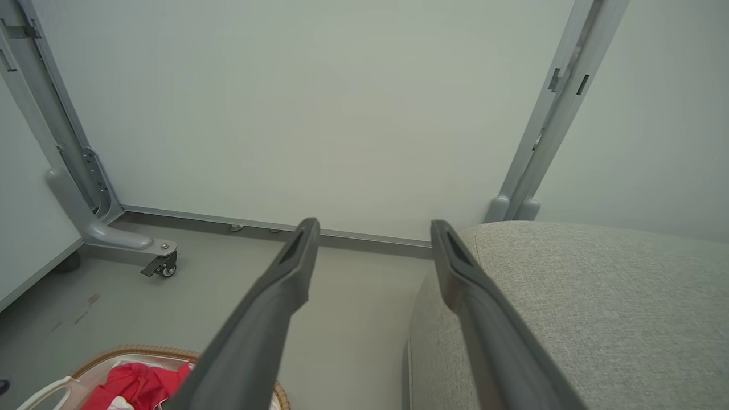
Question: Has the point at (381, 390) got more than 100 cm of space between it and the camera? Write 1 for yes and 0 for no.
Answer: 0

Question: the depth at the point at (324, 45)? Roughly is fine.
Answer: 49 cm

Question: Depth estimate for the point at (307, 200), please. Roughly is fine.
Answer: 67 cm

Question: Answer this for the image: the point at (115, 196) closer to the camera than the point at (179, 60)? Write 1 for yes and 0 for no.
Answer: 0

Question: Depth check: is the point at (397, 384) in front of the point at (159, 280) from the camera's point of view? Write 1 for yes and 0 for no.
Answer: 1

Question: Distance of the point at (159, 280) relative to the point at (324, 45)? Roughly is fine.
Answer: 63 cm

